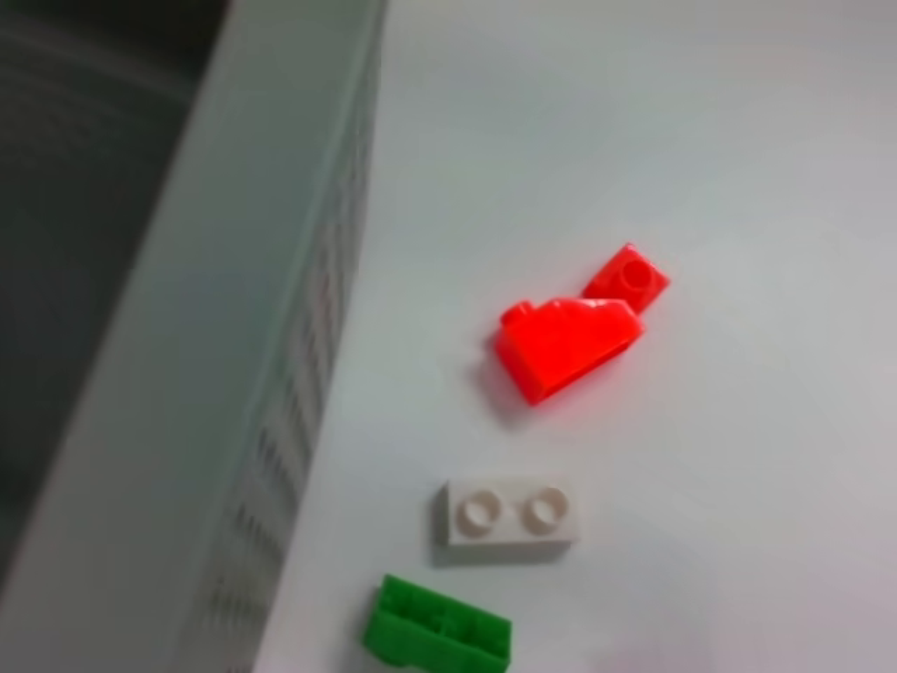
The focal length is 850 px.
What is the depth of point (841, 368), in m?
0.231
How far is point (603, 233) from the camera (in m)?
0.237
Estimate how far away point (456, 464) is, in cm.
21.4
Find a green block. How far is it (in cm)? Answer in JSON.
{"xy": [425, 630], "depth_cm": 18.9}
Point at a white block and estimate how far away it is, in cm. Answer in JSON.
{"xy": [512, 511], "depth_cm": 20.1}
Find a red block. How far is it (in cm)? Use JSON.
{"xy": [550, 344], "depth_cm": 21.2}
